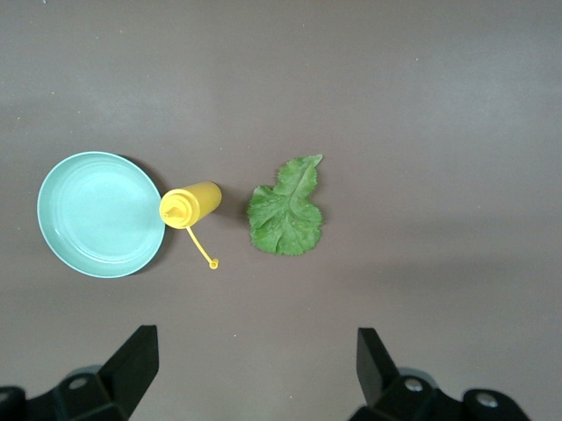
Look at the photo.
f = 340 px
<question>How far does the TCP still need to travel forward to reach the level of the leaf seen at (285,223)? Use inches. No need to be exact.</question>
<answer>15</answer>
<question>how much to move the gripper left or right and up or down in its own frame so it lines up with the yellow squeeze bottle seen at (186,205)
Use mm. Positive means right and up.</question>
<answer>[-97, 41]</answer>
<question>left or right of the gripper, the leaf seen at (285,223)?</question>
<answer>right</answer>
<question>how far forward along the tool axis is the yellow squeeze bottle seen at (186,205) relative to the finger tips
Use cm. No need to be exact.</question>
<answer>23</answer>
